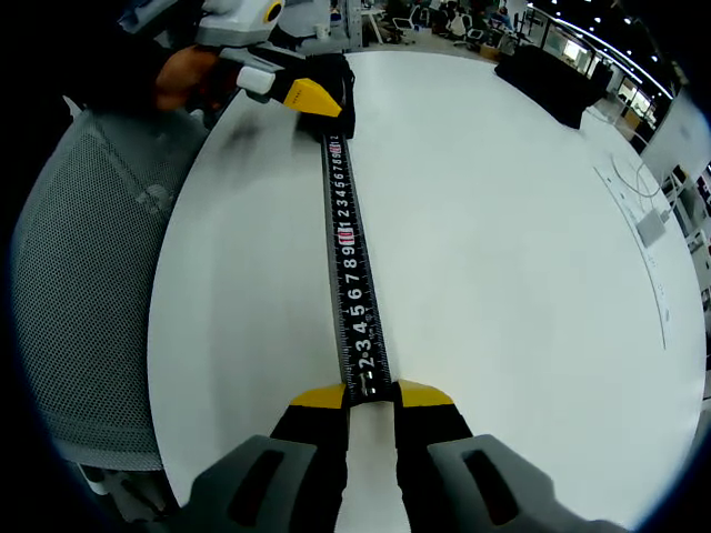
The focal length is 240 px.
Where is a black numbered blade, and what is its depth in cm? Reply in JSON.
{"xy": [359, 332], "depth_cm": 12.6}
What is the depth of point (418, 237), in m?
0.161
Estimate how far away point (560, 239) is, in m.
0.157
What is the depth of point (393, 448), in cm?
10.8
